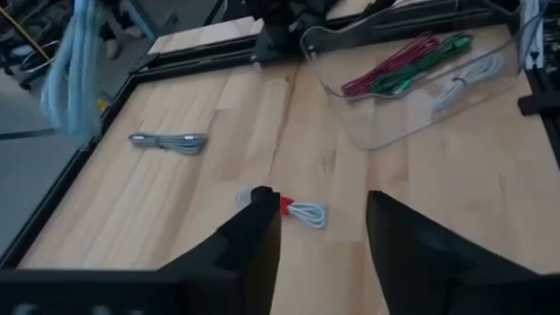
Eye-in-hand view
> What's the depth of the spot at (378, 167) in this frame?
Close to 418 millimeters.
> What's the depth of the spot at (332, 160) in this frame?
Close to 450 millimeters.
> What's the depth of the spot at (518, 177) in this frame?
Close to 348 millimeters.
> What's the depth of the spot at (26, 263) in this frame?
Close to 537 millimeters.
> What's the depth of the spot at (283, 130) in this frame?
Close to 518 millimeters.
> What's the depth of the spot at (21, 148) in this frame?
Close to 2690 millimeters.
